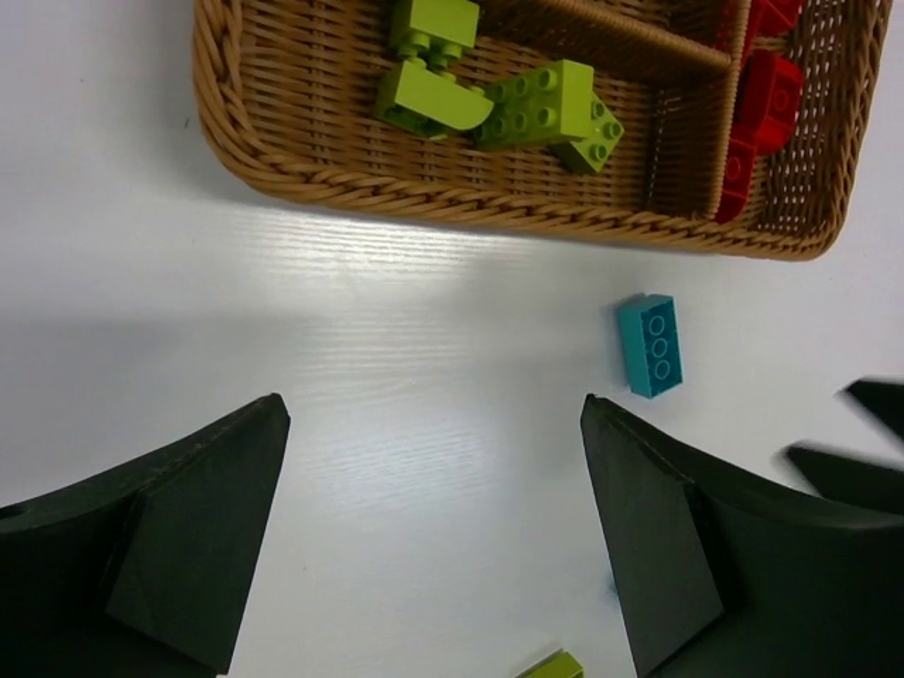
| the green plastic brick located at (541, 109) L/R of the fingertips | right |
| forward reach from the fingertips to the green plastic brick located at (541, 109) | 158 millimetres |
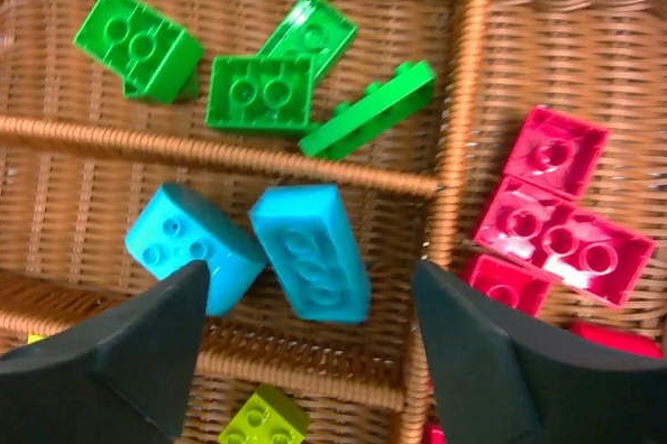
| the green plastic brick located at (268, 427) L/R of the fingertips | left |
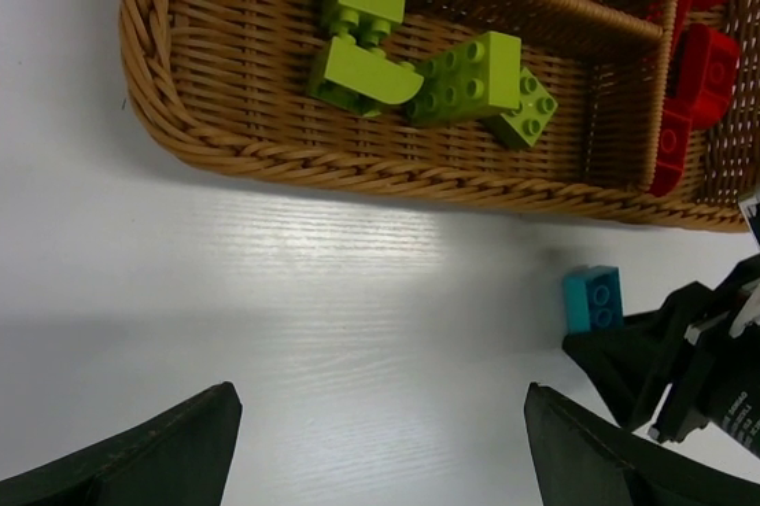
| the green plastic brick located at (516, 129) L/R of the fingertips | right |
